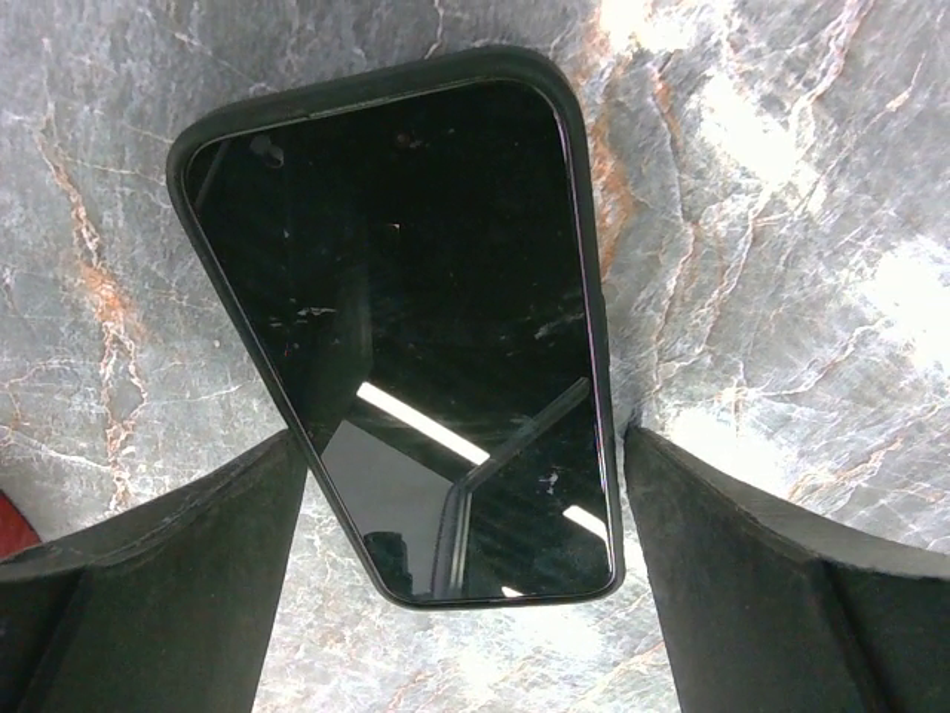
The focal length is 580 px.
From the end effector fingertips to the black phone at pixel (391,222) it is 6 cm.
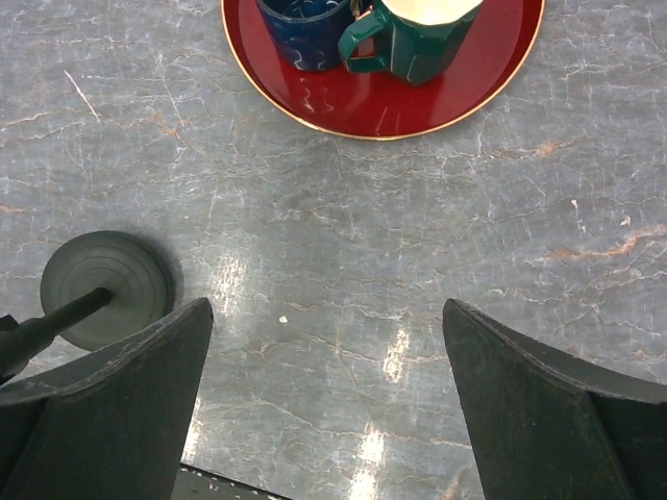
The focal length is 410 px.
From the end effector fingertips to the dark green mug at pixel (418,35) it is 23 cm.
